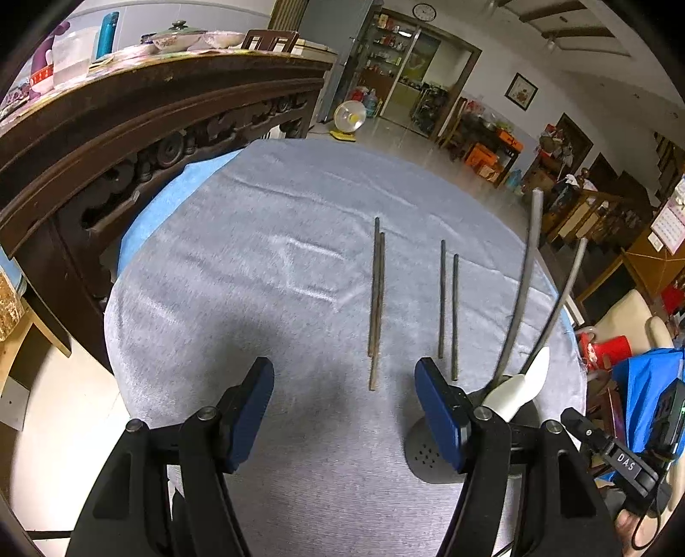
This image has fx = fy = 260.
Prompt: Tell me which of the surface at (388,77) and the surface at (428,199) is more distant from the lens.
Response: the surface at (388,77)

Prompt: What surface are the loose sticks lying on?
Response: They are lying on a table covered with a grey cloth.

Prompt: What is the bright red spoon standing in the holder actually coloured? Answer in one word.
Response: White

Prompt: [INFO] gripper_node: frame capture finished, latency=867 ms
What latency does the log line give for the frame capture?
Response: 867 ms

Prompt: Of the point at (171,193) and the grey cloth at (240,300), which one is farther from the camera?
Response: the point at (171,193)

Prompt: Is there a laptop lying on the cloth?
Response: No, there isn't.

